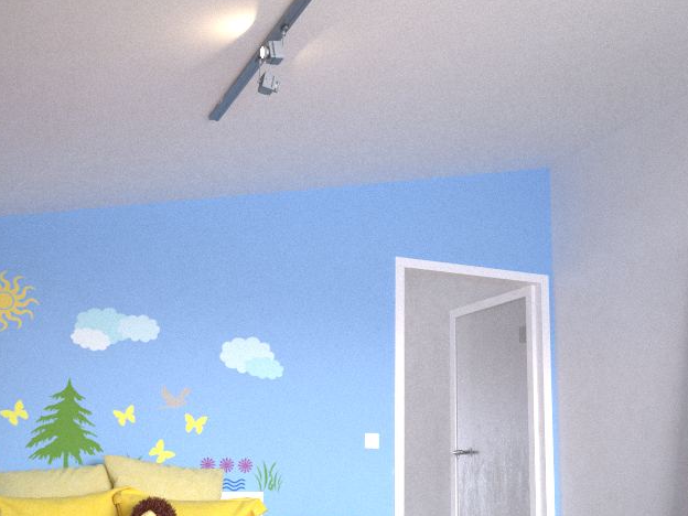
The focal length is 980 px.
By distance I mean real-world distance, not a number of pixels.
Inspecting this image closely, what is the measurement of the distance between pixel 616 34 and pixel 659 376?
6.20 ft

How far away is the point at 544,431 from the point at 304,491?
1533 millimetres

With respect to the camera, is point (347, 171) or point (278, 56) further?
point (347, 171)

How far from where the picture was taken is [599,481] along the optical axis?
5.27 metres

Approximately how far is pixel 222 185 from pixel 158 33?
6.40 ft

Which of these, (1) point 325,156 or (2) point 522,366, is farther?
(2) point 522,366

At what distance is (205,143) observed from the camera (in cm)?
426

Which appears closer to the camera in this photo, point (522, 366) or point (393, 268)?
point (393, 268)

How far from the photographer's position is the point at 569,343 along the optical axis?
5680mm

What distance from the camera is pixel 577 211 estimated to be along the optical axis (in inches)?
227

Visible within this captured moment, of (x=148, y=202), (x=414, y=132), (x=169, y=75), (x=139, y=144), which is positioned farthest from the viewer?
(x=148, y=202)

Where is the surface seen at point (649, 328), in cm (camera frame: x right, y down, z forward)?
(160, 37, 503)

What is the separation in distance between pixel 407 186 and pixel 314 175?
0.72 m

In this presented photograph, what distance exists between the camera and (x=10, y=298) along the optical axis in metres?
4.69

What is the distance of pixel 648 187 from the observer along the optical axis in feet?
17.0

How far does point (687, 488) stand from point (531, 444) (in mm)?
1213

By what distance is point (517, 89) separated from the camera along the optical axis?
172 inches

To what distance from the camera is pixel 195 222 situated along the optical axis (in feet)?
16.8

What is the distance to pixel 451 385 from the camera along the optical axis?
21.6ft

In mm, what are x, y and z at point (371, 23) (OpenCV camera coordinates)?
(92, -781, 3314)

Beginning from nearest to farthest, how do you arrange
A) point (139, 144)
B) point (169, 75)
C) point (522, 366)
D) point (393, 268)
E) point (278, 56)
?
point (278, 56)
point (169, 75)
point (139, 144)
point (393, 268)
point (522, 366)

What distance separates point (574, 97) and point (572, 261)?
137 cm

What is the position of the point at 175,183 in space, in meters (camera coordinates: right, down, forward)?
(-0.81, -0.36, 4.79)
